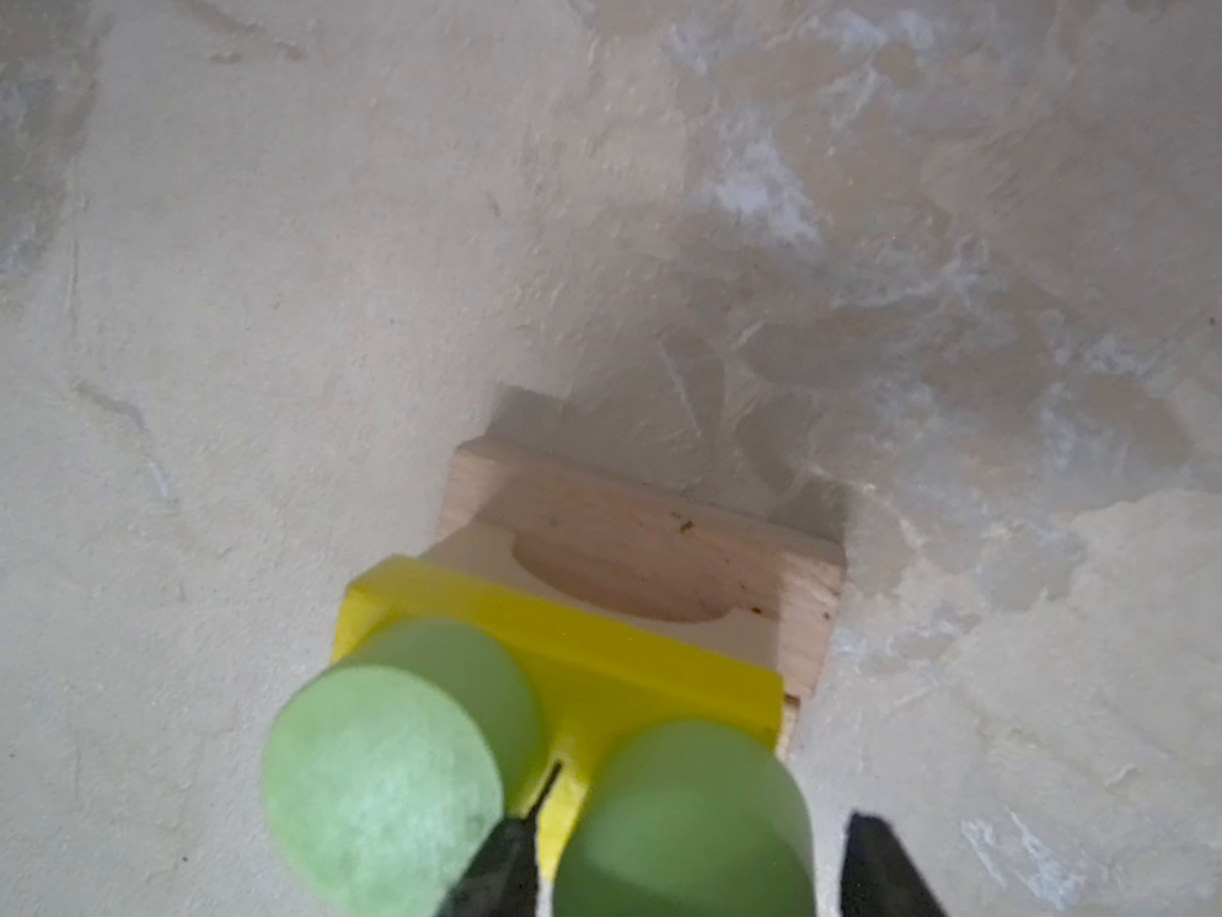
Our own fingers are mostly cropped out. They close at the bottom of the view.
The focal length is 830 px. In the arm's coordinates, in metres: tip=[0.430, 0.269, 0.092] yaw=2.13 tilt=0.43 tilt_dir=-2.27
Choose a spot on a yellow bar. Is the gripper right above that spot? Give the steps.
Yellow bar: at (610, 658)
Where the gripper would land: (682, 881)
Error right in the image ≈ -0.011 m
Error up in the image ≈ 0.019 m
Image right, in the arm's axes = (cos(yaw), sin(yaw)) = (cos(2.13), sin(2.13)) = (-0.531, 0.848)
Image up, in the arm's axes = (-sin(yaw), cos(yaw)) = (-0.848, -0.531)
Move = error right × image right + error up × image up = -0.011 × (-0.531, 0.848) + 0.019 × (-0.848, -0.531) = (-0.010, -0.019) m
New position = tip + move = (0.430, 0.269) + (-0.010, -0.019) = (0.420, 0.250) m
Distance to move = √((-0.010)² + (-0.019)²) = 0.021 m
Lined up (within 0.02 m)? 0.021 ≥ 0.02, so no
